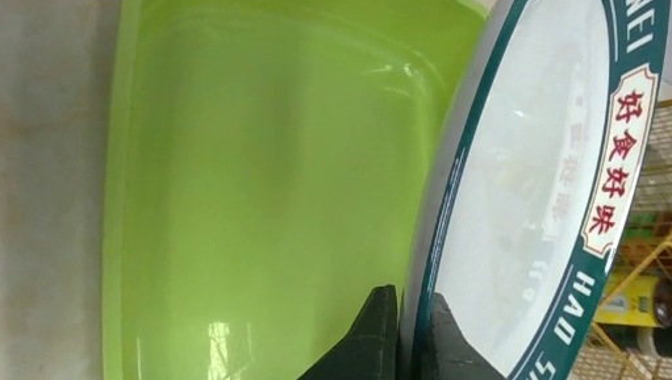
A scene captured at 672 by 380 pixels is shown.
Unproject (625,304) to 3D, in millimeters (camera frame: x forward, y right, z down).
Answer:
(400, 218, 86)

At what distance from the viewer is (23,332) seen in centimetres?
31.2

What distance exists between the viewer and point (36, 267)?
31.8 cm

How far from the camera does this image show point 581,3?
0.173m

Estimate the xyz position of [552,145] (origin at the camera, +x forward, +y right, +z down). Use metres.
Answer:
(0.198, 0.078, -0.016)

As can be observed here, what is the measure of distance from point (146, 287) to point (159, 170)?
69 mm

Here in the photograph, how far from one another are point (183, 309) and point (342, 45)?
0.216 m

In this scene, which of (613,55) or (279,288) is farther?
(279,288)

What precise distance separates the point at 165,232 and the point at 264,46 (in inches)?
5.48

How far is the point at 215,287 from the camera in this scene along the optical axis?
363 millimetres

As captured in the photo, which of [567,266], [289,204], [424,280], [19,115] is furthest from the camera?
[289,204]

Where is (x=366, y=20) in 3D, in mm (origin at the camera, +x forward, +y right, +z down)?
(420, 23, -122)

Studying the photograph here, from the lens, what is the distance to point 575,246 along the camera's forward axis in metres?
0.240

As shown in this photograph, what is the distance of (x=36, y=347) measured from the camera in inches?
12.37

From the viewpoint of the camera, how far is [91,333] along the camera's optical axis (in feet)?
1.077

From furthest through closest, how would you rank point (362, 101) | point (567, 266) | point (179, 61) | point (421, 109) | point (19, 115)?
point (421, 109) → point (362, 101) → point (179, 61) → point (19, 115) → point (567, 266)

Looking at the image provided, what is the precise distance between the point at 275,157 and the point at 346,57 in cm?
9.6

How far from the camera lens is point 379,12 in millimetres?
408

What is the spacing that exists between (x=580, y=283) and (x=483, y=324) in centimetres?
8.1

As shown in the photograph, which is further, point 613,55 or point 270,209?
point 270,209

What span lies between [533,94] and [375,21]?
0.264 metres

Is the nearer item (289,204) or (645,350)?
(289,204)

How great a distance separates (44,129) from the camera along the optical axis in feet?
1.072
